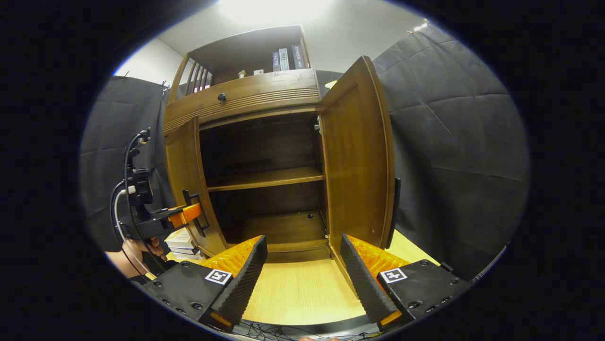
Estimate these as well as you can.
* **the spot at [271, 171] depth value:** 635 mm
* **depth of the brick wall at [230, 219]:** not found
* **nearest to cam (the spot at [420, 174]|the shoe cabinet at [246, 99]):** the shoe cabinet at [246, 99]
